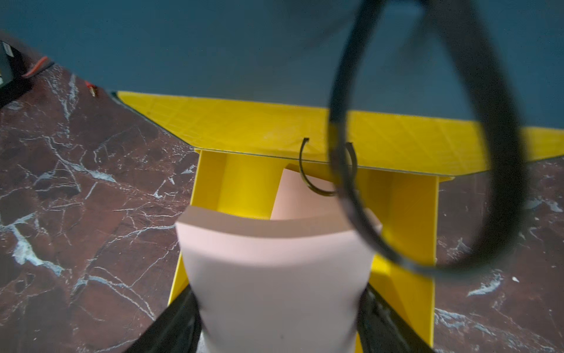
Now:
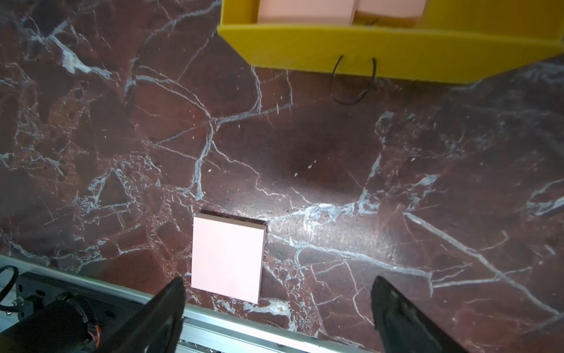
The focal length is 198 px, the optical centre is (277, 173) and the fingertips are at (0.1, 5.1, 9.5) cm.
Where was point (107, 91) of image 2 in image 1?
[54, 287]
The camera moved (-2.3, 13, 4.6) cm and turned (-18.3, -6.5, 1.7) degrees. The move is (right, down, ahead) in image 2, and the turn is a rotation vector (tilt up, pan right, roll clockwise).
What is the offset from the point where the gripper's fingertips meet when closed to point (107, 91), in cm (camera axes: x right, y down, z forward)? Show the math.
Match in image 1: (54, 287)
Lens distortion: small, but non-square pixels can throw off triangulation
Estimated depth ≈ 22.1 cm
Right of the camera ≈ -18.9 cm
Down from the camera ≈ -8.6 cm
Offset = (right, down, depth) − fingertips = (-18.9, -8.6, 22.1) − (0.1, 5.1, 9.5) = (-19.0, -13.7, 12.6) cm
Would the fingertips close on that exact spot? no
